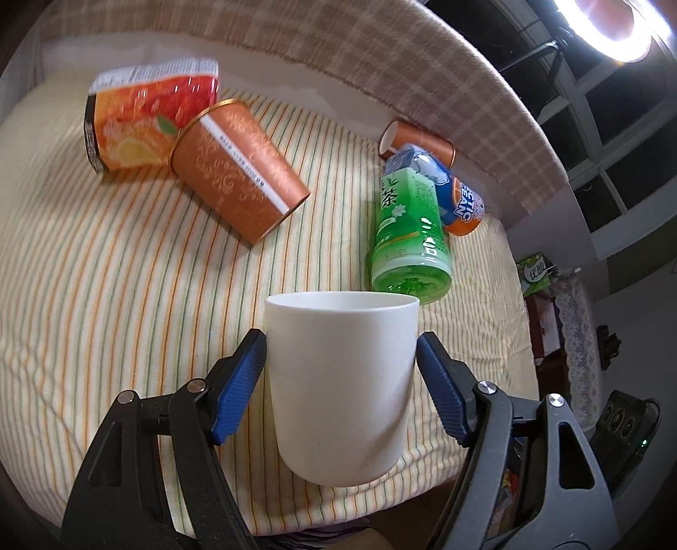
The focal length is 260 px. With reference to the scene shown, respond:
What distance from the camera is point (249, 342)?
10.0cm

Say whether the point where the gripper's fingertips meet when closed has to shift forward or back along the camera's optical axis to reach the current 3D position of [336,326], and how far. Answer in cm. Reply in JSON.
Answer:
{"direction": "back", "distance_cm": 4.6}

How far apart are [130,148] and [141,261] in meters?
0.075

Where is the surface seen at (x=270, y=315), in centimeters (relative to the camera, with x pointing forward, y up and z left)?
(10.1, -1.8, 2.8)

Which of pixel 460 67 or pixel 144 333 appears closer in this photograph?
pixel 144 333

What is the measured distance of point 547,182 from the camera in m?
0.368

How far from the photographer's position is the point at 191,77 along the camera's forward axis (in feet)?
0.355

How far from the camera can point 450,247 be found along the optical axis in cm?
31.7

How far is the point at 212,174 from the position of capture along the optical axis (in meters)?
0.134

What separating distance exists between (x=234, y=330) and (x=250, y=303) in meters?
0.022

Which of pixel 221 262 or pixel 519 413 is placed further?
pixel 221 262

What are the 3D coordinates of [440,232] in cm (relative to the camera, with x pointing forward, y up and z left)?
(20.2, 3.0, -8.3)

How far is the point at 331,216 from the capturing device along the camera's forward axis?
228 millimetres

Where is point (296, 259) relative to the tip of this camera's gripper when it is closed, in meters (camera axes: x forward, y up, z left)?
(0.063, 0.042, 0.032)

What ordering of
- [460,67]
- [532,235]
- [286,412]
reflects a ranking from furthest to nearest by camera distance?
1. [532,235]
2. [460,67]
3. [286,412]

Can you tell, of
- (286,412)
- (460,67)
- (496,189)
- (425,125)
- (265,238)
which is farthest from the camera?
(496,189)

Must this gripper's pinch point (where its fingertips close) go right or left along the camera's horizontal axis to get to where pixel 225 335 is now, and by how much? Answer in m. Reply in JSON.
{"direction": "left", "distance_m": 0.069}

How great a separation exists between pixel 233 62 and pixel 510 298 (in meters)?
0.523

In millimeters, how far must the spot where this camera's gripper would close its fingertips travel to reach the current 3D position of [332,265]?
87

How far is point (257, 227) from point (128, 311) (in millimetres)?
98

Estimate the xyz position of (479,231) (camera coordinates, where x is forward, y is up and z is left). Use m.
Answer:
(0.378, 0.062, -0.229)

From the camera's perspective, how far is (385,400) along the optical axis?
0.298ft

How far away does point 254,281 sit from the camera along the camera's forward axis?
16.9 cm

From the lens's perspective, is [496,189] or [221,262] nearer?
[221,262]

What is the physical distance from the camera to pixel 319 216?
0.221m

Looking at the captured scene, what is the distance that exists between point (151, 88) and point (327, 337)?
0.171 metres

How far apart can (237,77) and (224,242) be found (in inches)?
8.28
